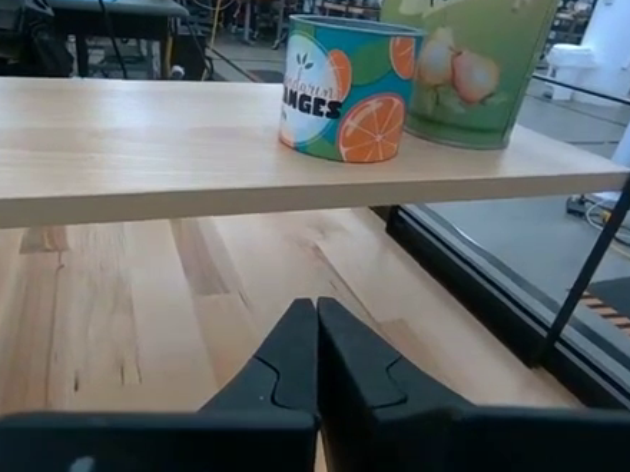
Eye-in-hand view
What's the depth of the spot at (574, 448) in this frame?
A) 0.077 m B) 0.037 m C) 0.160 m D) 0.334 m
B
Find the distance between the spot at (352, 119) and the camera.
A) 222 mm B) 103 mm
A
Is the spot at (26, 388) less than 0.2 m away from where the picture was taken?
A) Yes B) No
B
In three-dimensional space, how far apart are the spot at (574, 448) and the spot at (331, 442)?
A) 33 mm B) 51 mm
B
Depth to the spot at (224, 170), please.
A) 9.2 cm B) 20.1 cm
B
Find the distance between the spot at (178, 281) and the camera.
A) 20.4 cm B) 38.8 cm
B
